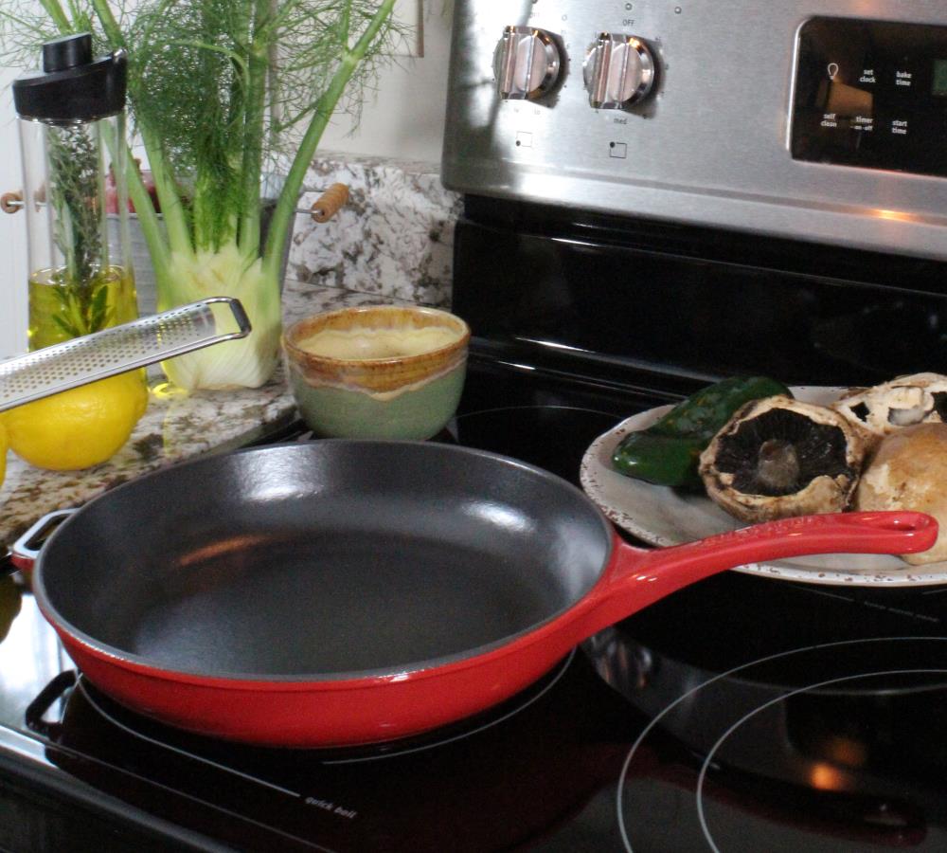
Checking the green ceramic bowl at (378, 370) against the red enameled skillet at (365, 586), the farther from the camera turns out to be the green ceramic bowl.
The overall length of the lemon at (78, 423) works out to 89 mm.
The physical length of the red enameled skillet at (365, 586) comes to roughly 480 mm.
